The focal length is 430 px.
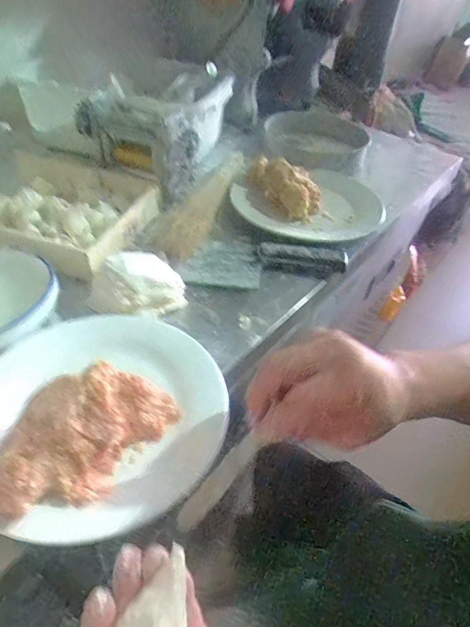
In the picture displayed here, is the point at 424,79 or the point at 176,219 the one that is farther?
the point at 424,79

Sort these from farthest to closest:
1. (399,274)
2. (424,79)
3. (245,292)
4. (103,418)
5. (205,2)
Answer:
(424,79) > (399,274) > (205,2) > (245,292) > (103,418)

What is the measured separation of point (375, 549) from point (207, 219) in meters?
0.47

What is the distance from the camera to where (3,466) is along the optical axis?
11.89 inches

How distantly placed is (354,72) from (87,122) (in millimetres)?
828

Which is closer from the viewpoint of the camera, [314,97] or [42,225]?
[42,225]

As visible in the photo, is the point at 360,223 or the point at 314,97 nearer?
the point at 360,223

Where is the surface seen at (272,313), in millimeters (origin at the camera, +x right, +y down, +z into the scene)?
(45, 0, 509)

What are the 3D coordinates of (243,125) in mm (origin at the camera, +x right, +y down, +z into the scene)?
(18, -388, 891)

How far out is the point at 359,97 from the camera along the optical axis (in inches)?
52.00

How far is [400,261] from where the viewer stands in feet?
3.97

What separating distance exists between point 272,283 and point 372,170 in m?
0.46

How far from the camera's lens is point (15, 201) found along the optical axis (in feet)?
1.96

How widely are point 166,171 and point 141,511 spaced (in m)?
0.48

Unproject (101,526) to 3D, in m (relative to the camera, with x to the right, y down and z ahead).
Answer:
(-0.095, 0.151, 0.306)

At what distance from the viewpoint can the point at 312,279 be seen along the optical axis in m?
0.56

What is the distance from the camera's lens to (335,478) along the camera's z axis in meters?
0.39

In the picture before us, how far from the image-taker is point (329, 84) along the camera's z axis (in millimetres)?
1246

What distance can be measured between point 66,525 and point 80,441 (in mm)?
58

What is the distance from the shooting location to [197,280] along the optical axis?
548mm

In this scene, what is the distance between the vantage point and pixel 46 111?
2.436 ft

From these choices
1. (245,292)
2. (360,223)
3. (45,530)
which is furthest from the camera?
(360,223)

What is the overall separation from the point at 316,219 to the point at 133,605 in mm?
550
